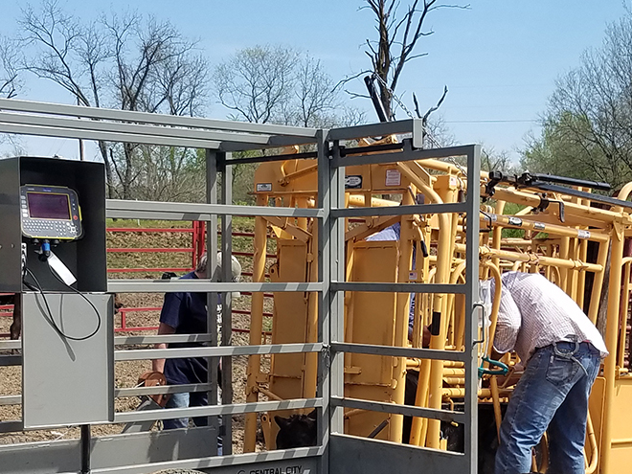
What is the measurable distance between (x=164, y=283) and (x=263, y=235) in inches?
67.2

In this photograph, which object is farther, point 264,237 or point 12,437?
point 12,437

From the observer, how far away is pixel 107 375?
5.00 meters

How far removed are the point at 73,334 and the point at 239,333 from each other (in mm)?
7365

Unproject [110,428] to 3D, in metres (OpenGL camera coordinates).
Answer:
(-1.37, -1.28, -7.68)

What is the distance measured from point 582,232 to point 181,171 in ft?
95.2

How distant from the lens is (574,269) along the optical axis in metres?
7.38

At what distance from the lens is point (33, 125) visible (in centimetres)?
498

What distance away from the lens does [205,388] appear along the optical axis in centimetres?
602

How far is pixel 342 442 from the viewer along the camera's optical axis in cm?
574

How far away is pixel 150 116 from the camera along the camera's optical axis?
5224mm

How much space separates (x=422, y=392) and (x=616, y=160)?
3477cm

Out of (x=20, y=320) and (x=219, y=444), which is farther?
(x=219, y=444)

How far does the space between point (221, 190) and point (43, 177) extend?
1373 mm

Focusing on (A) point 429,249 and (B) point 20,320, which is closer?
(B) point 20,320

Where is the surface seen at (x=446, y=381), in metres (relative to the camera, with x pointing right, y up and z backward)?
(0.76, -0.85, -6.65)

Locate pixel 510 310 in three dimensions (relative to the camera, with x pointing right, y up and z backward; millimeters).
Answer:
(1116, -422, -6525)

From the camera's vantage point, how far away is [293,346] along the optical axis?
18.6 ft

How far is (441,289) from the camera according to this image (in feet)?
17.0

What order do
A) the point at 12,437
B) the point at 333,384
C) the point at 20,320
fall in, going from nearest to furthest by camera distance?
1. the point at 20,320
2. the point at 333,384
3. the point at 12,437

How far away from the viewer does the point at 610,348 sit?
7.31 metres

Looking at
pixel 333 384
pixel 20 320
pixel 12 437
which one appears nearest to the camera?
pixel 20 320

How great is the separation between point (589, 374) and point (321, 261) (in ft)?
6.13
